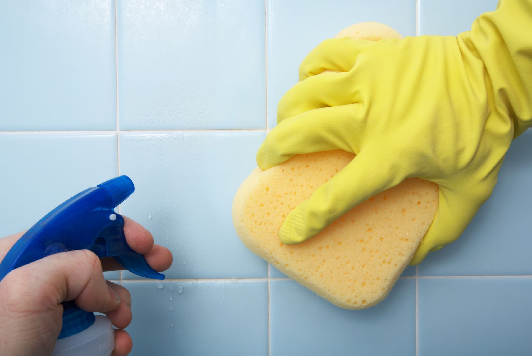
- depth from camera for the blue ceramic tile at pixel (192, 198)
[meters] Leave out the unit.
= 0.312
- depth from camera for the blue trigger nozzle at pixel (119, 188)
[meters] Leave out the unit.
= 0.256
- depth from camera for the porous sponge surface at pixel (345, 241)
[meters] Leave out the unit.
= 0.282
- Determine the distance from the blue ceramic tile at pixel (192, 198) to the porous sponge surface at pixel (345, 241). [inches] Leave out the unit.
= 4.7
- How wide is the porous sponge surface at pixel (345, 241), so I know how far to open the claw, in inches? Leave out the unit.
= 5.0
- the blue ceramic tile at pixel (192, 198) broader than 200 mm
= No.
